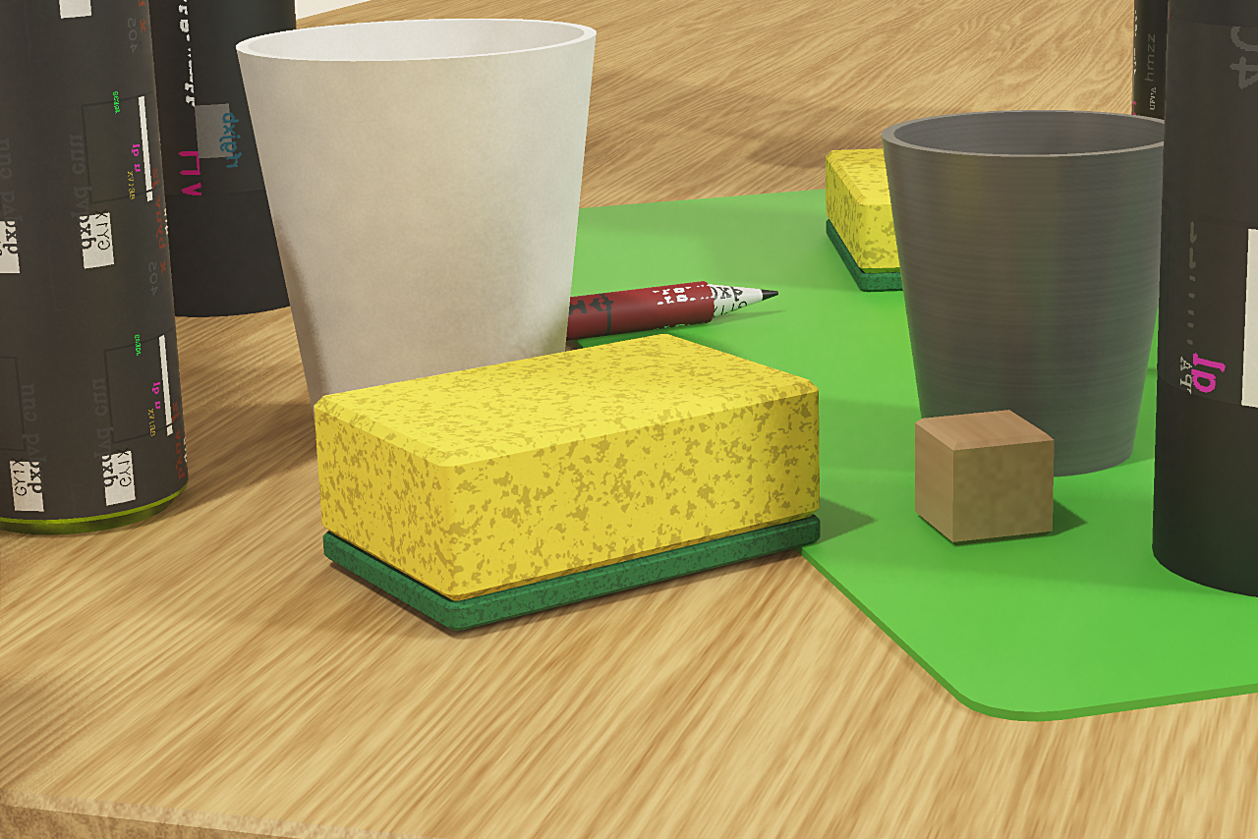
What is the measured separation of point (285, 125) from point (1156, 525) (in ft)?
0.756

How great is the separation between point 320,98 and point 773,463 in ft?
0.486

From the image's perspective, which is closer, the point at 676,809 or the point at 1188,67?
the point at 676,809

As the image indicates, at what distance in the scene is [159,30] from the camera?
0.748 metres

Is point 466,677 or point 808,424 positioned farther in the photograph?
point 808,424

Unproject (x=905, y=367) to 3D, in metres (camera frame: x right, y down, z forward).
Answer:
(0.078, -0.015, 0.673)

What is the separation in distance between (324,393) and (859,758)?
0.236 meters

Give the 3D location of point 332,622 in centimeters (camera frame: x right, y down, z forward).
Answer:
(-6.1, 4.2, 49.3)

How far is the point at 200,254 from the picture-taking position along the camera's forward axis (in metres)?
0.766

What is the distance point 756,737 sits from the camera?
0.429m

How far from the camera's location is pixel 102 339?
0.543m

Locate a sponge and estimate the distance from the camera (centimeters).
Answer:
(566, 475), 48.5 centimeters

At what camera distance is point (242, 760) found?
426 mm

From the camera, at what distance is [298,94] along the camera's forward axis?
0.576 metres

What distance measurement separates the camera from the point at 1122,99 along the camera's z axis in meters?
1.176

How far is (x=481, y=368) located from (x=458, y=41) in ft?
0.478

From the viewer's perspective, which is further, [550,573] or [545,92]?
[545,92]

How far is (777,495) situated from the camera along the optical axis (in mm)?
517
